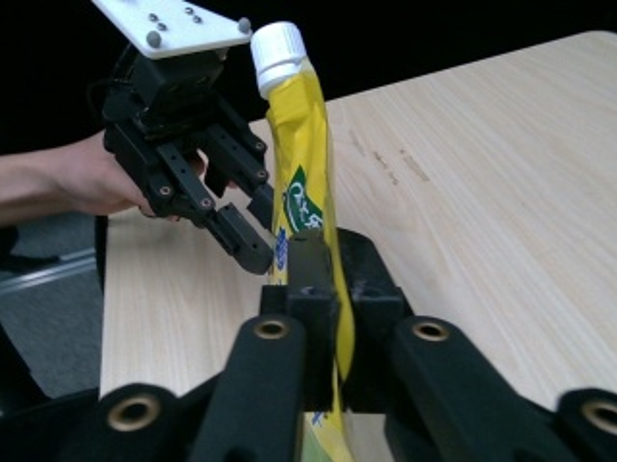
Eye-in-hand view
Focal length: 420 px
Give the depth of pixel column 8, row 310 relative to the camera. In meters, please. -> Pixel column 8, row 310 sits about 1.169 meters away.
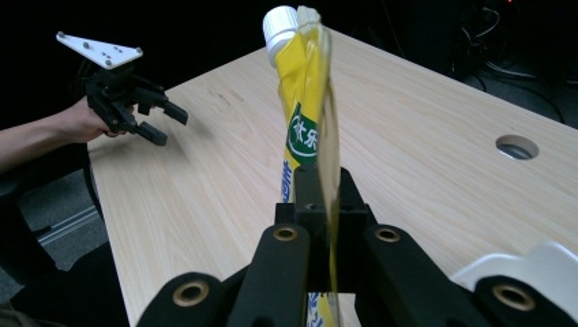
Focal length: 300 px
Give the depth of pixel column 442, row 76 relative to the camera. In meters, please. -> Pixel column 442, row 76 sits about 0.523 meters away.
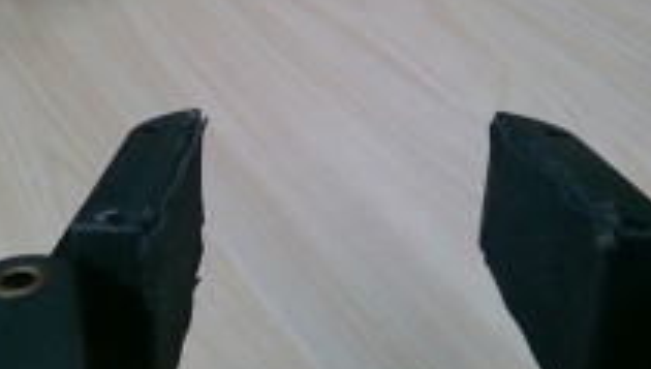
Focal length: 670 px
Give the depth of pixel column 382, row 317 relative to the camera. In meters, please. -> Pixel column 382, row 317 sits about 0.253 meters away.
